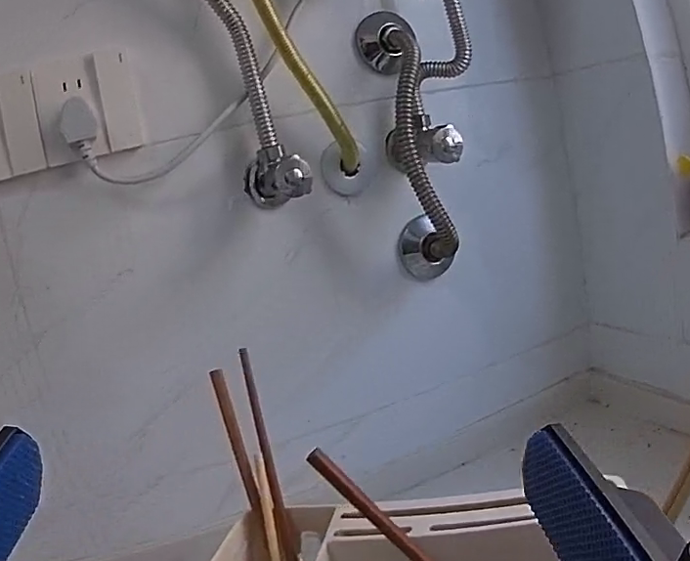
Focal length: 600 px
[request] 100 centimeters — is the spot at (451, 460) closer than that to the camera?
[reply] yes
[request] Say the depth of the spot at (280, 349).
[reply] around 55.8 centimeters
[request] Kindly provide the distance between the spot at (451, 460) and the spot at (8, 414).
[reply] around 45.8 centimeters
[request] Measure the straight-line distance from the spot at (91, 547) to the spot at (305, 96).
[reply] around 47.0 centimeters
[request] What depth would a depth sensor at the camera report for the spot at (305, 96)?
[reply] around 49.9 centimeters
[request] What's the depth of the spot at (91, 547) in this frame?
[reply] around 50.6 centimeters
